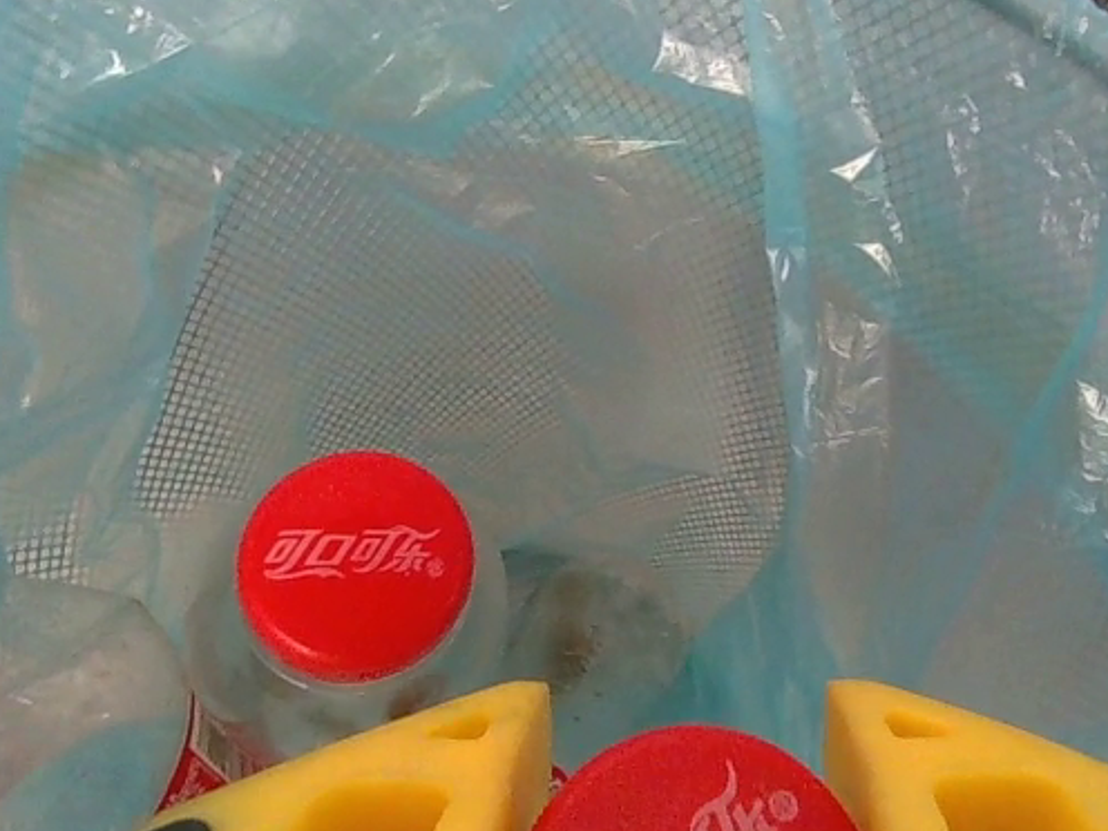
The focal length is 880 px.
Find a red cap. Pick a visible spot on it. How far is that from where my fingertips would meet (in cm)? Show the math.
Where the fingertips would meet: at (692, 727), depth ~ 9.3 cm
Red cap: at (356, 552), depth ~ 11.0 cm
Ahead = object depth - fingertip depth = 11.0 - 9.3 = 1.7 cm
Right of the fingertips ~ -4.2 cm
Down from the fingertips ~ -1.6 cm
Distance = sqrt(ahead**2 + right**2 + down**2) = sqrt(1.7**2 + (-4.2)**2 + (-1.6)**2) = 4.8 cm
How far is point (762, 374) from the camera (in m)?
0.191
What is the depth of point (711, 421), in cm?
20.1
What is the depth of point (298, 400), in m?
0.174
